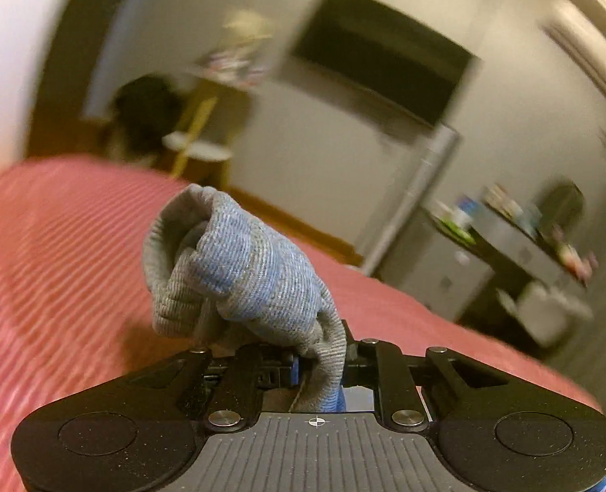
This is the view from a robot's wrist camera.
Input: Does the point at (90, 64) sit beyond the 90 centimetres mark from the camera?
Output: yes
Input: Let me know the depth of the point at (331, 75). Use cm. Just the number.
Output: 177.7
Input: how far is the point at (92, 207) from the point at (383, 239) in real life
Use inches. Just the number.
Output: 61.8
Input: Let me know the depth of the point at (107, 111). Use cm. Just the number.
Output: 202.6
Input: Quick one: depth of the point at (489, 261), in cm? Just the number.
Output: 154.0
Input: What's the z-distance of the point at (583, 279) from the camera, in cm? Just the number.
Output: 154.5
